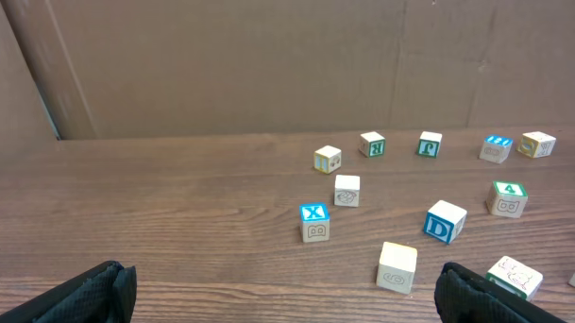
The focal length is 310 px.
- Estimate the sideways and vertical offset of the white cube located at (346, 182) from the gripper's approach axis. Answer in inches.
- 3.6 inches to the right, 4.4 inches down
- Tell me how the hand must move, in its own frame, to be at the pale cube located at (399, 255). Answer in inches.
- 4.5 inches to the right, 4.7 inches down, 5.7 inches forward
